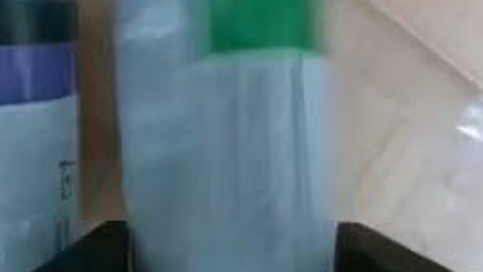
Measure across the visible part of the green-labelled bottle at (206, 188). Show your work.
Real span: about 3.2 cm
Endpoints: (124, 193), (329, 181)
Span in pixels = sqrt((329 - 124)^2 + (193 - 181)^2) = 205 px
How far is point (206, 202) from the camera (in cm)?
8.7
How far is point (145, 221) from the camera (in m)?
0.093
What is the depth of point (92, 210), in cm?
14.0
